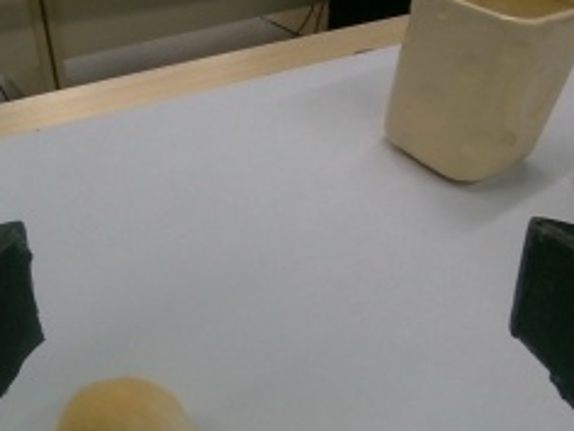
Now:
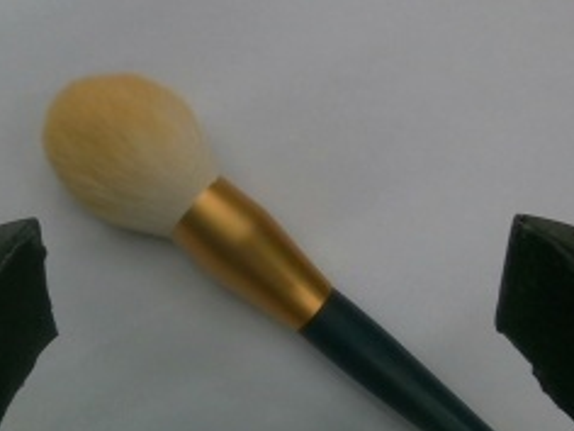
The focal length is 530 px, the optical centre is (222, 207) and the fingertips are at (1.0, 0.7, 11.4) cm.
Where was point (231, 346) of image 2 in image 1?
out of view
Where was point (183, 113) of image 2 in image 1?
[172, 403]
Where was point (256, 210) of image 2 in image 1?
out of view
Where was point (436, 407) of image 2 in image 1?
out of view
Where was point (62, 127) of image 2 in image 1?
[72, 427]
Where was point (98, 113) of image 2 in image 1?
[102, 410]
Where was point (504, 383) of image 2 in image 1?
out of view
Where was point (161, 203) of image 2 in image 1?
out of view
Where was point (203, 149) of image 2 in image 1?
out of view
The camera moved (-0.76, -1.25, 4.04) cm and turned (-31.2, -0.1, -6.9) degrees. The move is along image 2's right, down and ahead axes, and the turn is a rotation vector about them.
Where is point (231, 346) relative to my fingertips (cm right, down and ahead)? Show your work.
Same point in image 1: out of view, so can't triangulate
Estimated depth ≈ 16.2 cm
Right of the camera = (x - centre x) * depth / focal length = (231 - 222) * 16.2 / 530 = 0.3 cm
Down from the camera = (y - centre y) * depth / focal length = (346 - 207) * 16.2 / 530 = 4.2 cm
From the fingertips = (right, down, depth) - fingertips = (0.3, 4.2, 16.2) - (1.0, 0.7, 11.4) = (-0.7, 3.5, 4.8) cm
Between the fingers? no
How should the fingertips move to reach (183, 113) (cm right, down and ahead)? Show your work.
Same point in image 1: (172, 403)
Lens distortion: small
Corrected for the turn = (172, 403) rotated by (31.2, 0.1, 6.9) degrees = (170, 98)
Disparity in y = 98 - 113 = -15 px
Pixels from centre = 98 - 207 = -109 px
Depth = (focal length * move down - pixels from centre * move ahead) / disparity = (530 * (-1.25) - (-109) * 4.04) / (-15) = (-662.5 - (-440.36)) / (-15) = -222.14 / (-15) = 14.8 cm
Right of the camera = (x - centre x) * depth / focal length = (183 - 222) * 14.8 / 530 = -1.1 cm
Down from the camera = (y - centre y) * depth / focal length = (113 - 207) * 14.8 / 530 = -2.6 cm
From the fingertips = (right, down, depth) - fingertips = (-1.1, -2.6, 14.8) - (1.0, 0.7, 11.4) = (-2.1, -3.3, 3.4) cm
Between the fingers? no
